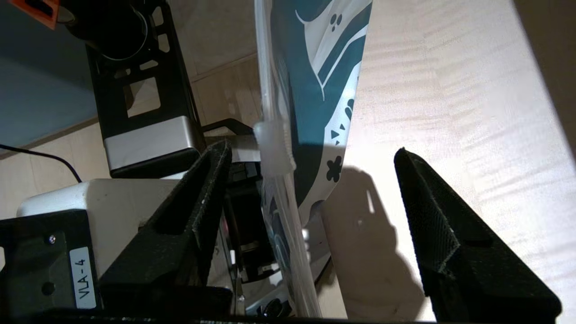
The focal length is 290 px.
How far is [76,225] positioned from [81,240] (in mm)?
11

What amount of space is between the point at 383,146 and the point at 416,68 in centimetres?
7.7

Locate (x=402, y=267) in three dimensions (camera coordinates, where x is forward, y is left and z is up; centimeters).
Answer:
(24.7, -9.7, -9.0)

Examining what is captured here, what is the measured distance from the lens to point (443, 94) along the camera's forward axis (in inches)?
10.03

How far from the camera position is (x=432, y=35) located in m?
0.261

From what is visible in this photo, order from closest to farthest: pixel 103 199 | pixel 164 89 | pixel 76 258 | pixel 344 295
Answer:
pixel 76 258, pixel 103 199, pixel 344 295, pixel 164 89

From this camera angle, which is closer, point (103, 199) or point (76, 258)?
point (76, 258)

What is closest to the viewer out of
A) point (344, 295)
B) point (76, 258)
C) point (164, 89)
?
point (76, 258)

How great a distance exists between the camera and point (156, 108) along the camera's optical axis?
47.3 centimetres

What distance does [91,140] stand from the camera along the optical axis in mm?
1211

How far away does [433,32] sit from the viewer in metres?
0.261

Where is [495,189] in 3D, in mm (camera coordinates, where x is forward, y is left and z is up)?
(240, -173, -23)

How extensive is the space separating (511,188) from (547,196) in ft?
0.088

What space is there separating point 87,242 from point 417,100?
28.3 cm

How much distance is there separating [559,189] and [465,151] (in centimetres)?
7.6

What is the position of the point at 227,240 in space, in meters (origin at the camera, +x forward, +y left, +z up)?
(0.456, 0.096, -0.123)

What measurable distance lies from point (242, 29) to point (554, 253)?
1158mm

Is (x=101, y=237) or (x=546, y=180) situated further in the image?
(x=546, y=180)

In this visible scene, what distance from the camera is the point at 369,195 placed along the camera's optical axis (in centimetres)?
25.8

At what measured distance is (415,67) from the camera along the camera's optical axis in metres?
0.261

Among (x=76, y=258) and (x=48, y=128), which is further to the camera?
(x=48, y=128)

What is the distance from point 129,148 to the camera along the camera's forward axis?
455 millimetres

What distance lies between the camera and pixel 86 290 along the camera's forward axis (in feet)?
0.625
